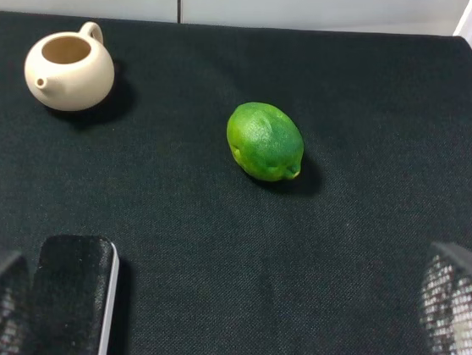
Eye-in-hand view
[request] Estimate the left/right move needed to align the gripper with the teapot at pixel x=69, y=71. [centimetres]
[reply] left: 12.4cm
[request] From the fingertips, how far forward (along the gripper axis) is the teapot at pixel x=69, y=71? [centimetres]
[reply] about 37.9cm
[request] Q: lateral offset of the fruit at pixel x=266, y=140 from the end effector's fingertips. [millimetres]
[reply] right: 54mm
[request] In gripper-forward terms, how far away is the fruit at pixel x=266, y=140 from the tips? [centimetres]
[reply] about 31.6cm
